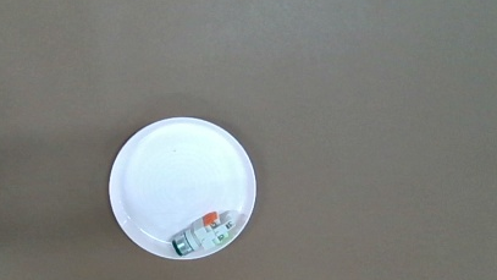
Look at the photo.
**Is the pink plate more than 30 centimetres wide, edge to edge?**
Nope

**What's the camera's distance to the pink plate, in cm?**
61.0

